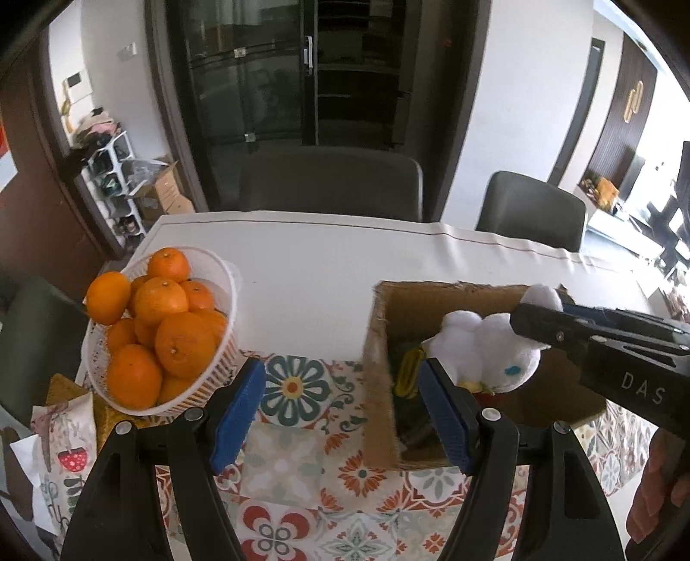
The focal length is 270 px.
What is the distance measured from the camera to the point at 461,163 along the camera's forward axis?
1125 mm

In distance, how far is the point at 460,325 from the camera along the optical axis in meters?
0.183

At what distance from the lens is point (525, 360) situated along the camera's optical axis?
137mm

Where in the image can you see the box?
[379,388]

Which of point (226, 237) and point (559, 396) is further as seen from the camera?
point (226, 237)

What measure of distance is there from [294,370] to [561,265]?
607 millimetres

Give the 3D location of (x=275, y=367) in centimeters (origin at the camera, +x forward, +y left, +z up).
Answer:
(32.3, 8.5, -9.5)

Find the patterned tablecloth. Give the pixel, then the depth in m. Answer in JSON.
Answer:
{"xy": [292, 465], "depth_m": 0.253}

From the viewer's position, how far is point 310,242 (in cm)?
45.8

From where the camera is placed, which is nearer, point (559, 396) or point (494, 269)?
point (559, 396)

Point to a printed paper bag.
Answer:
(64, 453)

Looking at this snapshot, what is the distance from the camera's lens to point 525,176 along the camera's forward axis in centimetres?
47.7

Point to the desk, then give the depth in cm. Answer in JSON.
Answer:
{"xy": [323, 268], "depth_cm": 42.4}

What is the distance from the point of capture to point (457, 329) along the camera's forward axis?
183 mm

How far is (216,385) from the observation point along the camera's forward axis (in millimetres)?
284

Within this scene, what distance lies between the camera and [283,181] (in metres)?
0.479

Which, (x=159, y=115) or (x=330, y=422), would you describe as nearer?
(x=330, y=422)

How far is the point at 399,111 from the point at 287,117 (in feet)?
1.939

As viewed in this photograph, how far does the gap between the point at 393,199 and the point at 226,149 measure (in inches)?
49.39

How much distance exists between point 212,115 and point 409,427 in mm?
1574

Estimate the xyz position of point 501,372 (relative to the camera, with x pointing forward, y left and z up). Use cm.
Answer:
(14.9, -10.6, -5.2)

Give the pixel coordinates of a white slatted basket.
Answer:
(215, 380)
